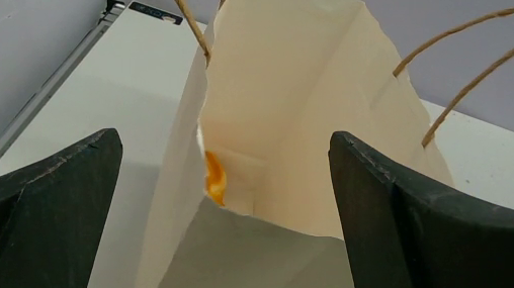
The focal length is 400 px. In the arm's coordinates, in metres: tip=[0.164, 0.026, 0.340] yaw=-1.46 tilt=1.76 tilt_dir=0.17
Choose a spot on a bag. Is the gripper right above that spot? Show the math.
Bag: pixel (304, 68)
Where the gripper would land: (183, 235)
Error right in the image ~ 0.111 m
Error up in the image ~ 0.239 m
Image right, in the arm's axes = (cos(yaw), sin(yaw)) = (cos(-1.46), sin(-1.46)) = (0.111, -0.994)
Image up, in the arm's axes = (-sin(yaw), cos(yaw)) = (0.994, 0.111)
Move = error right * image right + error up * image up = 0.111 * (0.111, -0.994) + 0.239 * (0.994, 0.111) = (0.250, -0.084) m
New position = tip + move = (0.164, 0.026) + (0.250, -0.084) = (0.414, -0.058) m
Length of the move = sqrt(0.250**2 + (-0.084)**2) = 0.264 m
Lined up (within 0.02 m)? 0.264 >= 0.02, so no
